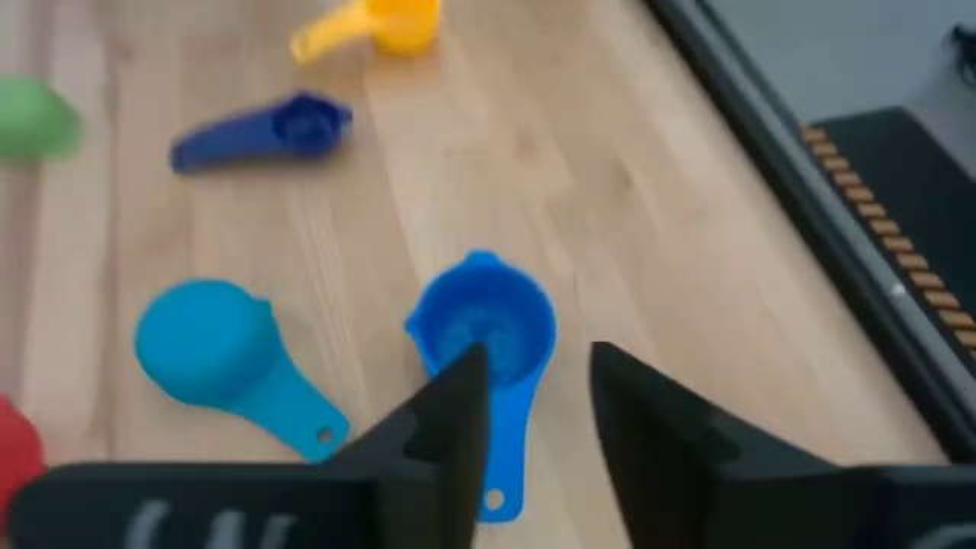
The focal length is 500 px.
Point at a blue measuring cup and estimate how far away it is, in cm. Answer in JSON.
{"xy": [211, 353], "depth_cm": 26.1}
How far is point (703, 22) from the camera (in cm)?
47.3
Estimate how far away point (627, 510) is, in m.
0.085
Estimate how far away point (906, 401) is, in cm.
33.1
